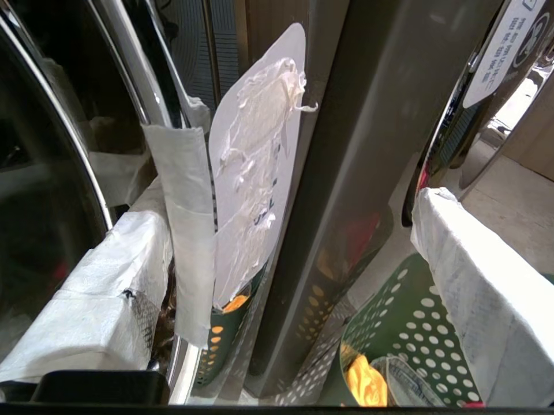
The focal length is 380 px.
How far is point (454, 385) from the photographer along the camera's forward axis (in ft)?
1.749

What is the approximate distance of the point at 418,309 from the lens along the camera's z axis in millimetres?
520

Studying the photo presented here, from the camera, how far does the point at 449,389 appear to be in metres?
0.541

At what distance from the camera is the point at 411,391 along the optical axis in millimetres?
577

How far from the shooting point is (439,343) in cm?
52.3

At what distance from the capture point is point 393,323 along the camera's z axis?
554 millimetres

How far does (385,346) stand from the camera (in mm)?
581

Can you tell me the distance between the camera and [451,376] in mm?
530

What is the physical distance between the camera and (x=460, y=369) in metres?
0.519
